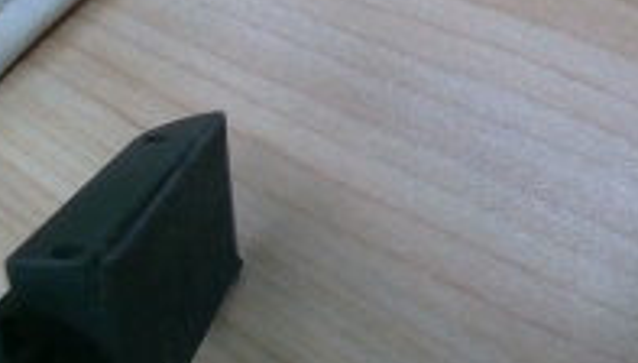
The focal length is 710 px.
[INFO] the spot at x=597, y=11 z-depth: 12.1 centimeters
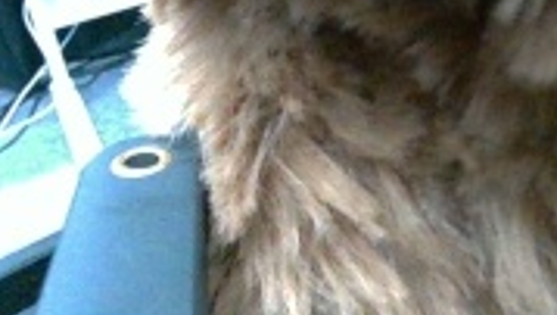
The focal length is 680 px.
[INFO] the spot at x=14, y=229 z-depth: 167.1 centimeters
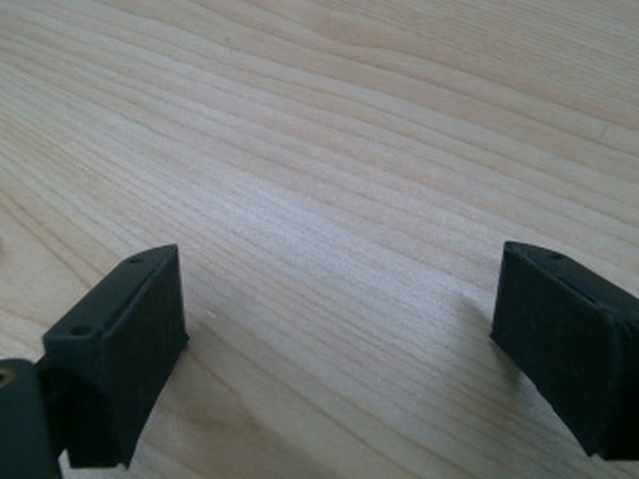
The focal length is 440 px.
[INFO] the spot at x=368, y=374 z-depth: 10.3 centimeters
